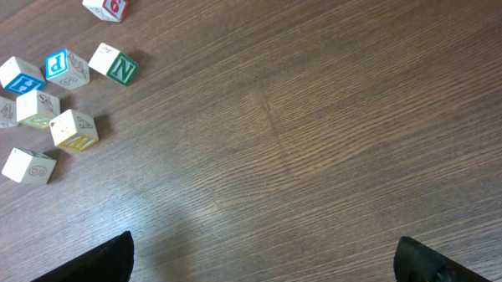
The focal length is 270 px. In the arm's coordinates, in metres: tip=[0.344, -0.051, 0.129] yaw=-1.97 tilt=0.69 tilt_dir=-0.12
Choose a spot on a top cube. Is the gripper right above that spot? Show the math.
Top cube: at (20, 75)
Spot straight below the gripper: (301, 228)
Gap right in the picture ≈ -0.325 m
Gap up in the picture ≈ 0.167 m
Picture right, in the arm's axes = (cos(yaw), sin(yaw)) = (cos(-1.97), sin(-1.97)) = (-0.389, -0.921)
Picture up, in the arm's axes = (-sin(yaw), cos(yaw)) = (0.921, -0.389)
Move = gap right × picture right + gap up × picture up = -0.325 × (-0.389, -0.921) + 0.167 × (0.921, -0.389) = (0.280, 0.234) m
Target = tip + move = (0.344, -0.051) + (0.280, 0.234) = (0.624, 0.183) m
Length of the move = √(0.280² + 0.234²) = 0.365 m
Lined up (within 0.02 m)? 0.365 ≥ 0.02, so no
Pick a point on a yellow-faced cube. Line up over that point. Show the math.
Yellow-faced cube: at (74, 133)
Spot straight below the gripper: (301, 228)
Gap right in the picture ≈ -0.226 m
Gap up in the picture ≈ 0.089 m
Picture right, in the arm's axes = (cos(yaw), sin(yaw)) = (cos(-1.97), sin(-1.97)) = (-0.389, -0.921)
Picture up, in the arm's axes = (-sin(yaw), cos(yaw)) = (0.921, -0.389)
Move = gap right × picture right + gap up × picture up = -0.226 × (-0.389, -0.921) + 0.089 × (0.921, -0.389) = (0.170, 0.174) m
Target = tip + move = (0.344, -0.051) + (0.170, 0.174) = (0.514, 0.123) m
Length of the move = √(0.170² + 0.174²) = 0.243 m
Lined up before the move (within 0.02 m)? 0.243 ≥ 0.02, so no
